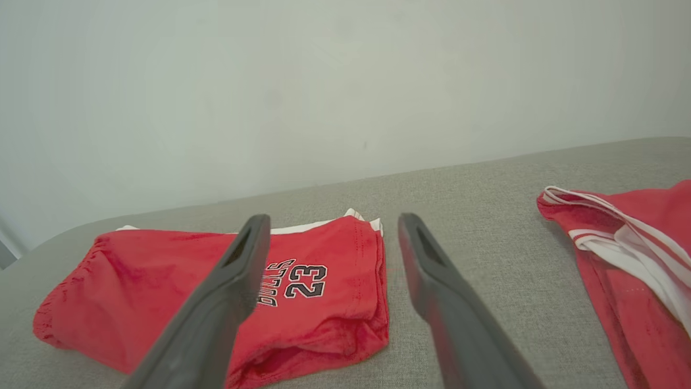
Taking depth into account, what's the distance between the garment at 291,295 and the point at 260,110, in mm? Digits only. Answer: 408
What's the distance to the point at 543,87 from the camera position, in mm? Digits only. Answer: 485
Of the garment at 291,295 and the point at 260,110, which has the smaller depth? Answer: garment at 291,295
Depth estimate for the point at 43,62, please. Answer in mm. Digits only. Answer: 579
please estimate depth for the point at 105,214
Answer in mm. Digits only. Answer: 747
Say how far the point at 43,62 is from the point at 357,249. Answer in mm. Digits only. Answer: 718
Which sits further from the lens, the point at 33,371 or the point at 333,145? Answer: point at 333,145
